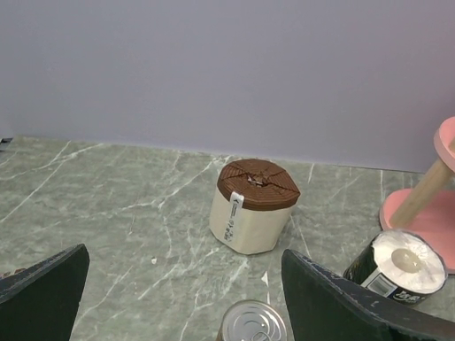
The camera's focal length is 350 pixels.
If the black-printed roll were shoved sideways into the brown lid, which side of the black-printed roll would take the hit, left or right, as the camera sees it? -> left
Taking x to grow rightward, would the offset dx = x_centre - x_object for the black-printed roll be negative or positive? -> negative
